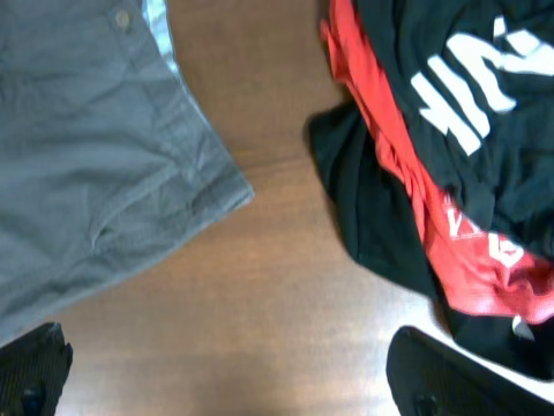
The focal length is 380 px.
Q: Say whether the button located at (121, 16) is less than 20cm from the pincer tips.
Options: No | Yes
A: No
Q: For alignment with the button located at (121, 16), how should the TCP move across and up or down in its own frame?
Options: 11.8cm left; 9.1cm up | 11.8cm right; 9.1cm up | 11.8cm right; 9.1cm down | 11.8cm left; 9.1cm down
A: 11.8cm left; 9.1cm up
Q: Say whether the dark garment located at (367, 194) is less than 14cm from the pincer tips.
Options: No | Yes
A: No
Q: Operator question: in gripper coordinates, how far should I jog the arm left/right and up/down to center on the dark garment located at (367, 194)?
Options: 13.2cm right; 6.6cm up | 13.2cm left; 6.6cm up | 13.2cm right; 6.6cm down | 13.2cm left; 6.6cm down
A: 13.2cm right; 6.6cm down
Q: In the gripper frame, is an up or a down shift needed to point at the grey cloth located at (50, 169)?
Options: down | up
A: down
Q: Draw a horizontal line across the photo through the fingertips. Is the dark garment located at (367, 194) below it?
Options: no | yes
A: no
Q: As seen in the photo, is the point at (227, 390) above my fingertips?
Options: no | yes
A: no
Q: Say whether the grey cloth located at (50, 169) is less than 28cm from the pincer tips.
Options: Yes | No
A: No
